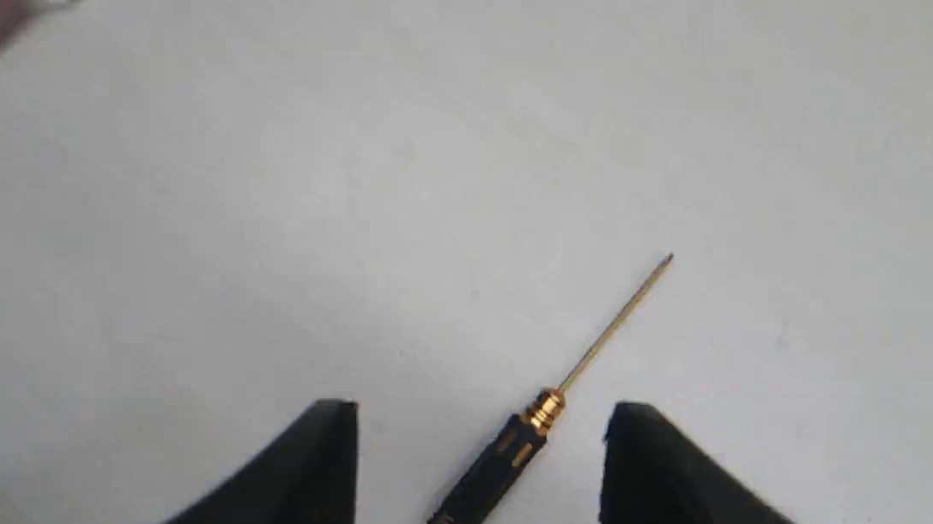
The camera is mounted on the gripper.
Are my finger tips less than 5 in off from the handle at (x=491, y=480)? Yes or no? no
